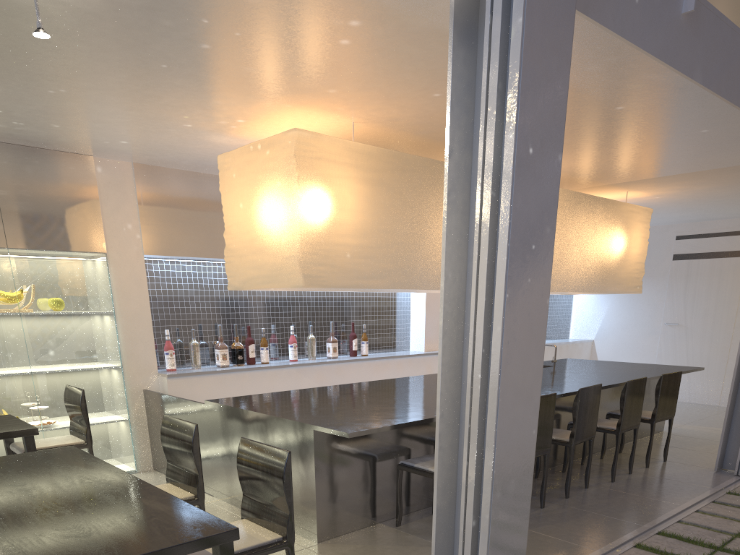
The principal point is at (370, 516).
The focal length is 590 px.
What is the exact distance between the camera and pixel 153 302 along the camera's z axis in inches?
104

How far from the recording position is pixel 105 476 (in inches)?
55.3

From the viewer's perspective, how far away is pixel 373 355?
11.3 feet

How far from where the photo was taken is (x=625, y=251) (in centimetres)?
302

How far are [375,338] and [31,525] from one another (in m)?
2.76

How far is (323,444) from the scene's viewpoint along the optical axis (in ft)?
5.79

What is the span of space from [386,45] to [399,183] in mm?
679

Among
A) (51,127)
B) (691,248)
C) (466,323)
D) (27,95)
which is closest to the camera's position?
(466,323)

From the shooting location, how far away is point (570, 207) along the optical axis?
2617mm

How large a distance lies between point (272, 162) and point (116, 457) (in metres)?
1.38

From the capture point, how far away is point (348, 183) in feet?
5.98

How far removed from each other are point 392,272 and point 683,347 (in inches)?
128

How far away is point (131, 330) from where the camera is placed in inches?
97.6

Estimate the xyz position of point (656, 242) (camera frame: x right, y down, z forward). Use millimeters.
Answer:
(2088, -1997, 4332)

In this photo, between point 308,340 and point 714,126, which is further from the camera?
point 308,340

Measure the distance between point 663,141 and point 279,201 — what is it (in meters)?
1.36

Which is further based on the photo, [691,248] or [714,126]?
[691,248]

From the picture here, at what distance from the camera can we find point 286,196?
5.74ft

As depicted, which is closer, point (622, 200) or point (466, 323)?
point (466, 323)

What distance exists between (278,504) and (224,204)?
1.27 metres

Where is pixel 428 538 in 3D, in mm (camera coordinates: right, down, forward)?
(185, 68, 1888)

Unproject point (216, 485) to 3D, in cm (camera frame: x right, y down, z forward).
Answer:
(-58, -12, 226)

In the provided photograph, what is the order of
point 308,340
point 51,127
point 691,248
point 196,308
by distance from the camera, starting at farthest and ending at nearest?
point 691,248 > point 308,340 > point 196,308 > point 51,127
